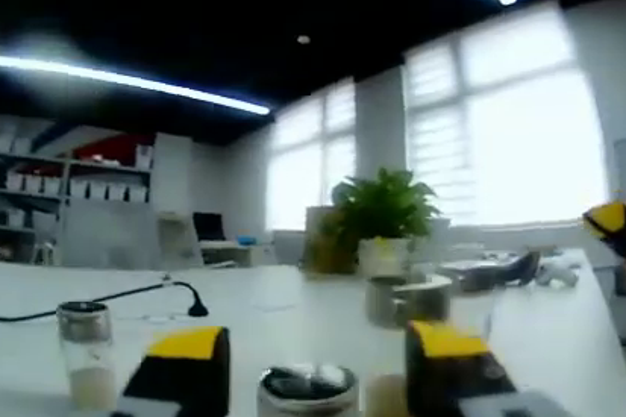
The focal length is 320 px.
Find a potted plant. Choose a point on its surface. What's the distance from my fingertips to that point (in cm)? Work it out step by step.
Where the fingertips would meet: pixel (311, 311), depth ≈ 12.4 cm
Potted plant: pixel (387, 211), depth ≈ 103.6 cm
Ahead = object depth − fingertip depth = 103.6 − 12.4 = 91.2 cm
Right of the fingertips ≈ 23.5 cm
Down from the fingertips ≈ 2.4 cm
Distance = √(ahead² + right² + down²) = √(91.2² + 23.5² + 2.4²) = 94.2 cm
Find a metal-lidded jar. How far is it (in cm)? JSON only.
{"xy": [308, 404], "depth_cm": 10.3}
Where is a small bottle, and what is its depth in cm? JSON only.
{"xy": [84, 320], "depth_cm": 16.4}
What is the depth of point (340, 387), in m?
0.11
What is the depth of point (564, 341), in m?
0.28
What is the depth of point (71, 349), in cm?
15.4
